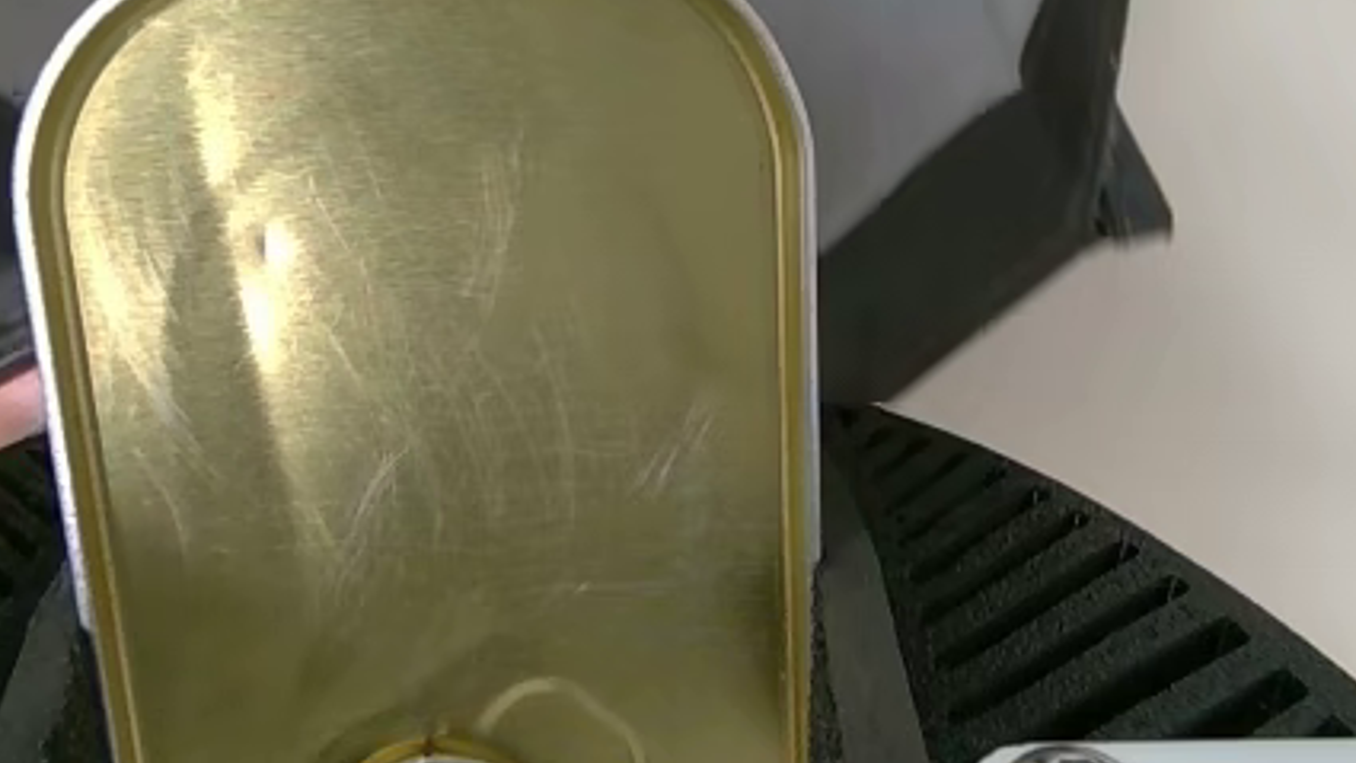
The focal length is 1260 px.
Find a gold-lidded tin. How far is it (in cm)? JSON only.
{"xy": [422, 253], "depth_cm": 8.8}
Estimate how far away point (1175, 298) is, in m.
0.30
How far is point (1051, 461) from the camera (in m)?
0.29
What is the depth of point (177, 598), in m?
0.09
